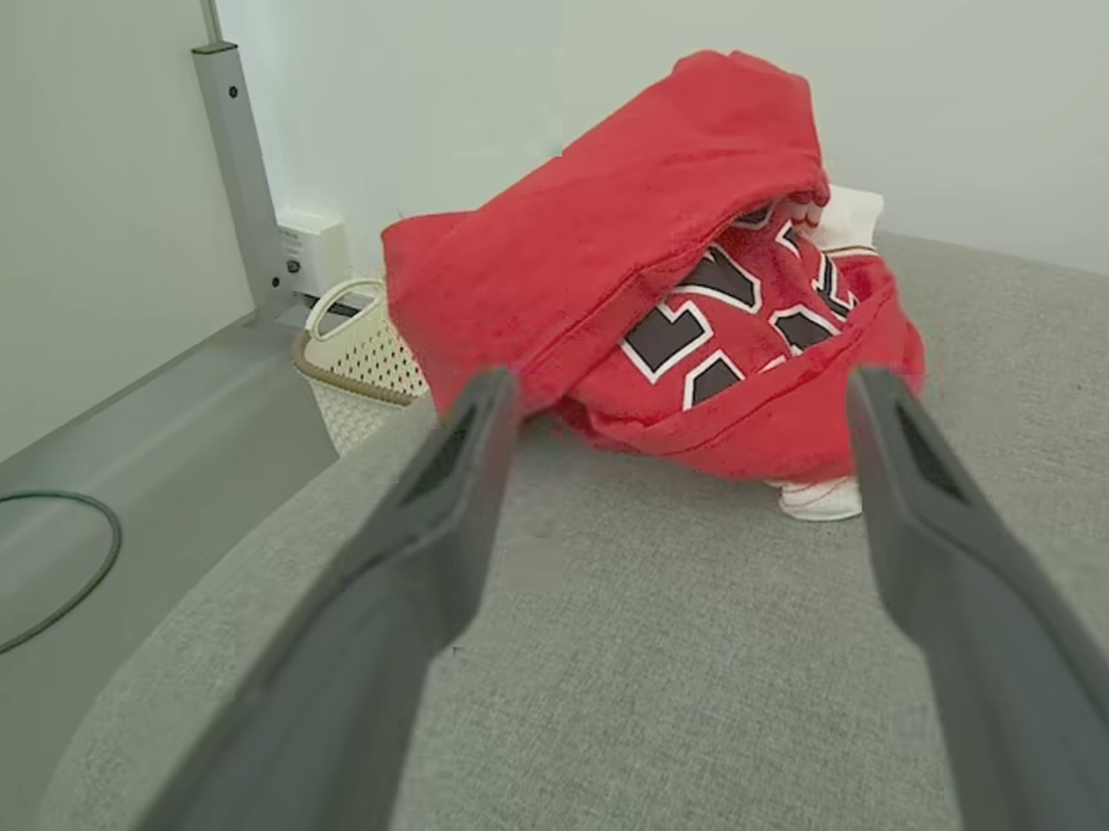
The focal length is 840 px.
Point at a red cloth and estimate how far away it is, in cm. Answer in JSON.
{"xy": [530, 280], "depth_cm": 27.9}
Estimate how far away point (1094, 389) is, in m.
0.345
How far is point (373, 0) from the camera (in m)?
0.821
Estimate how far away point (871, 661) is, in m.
0.238
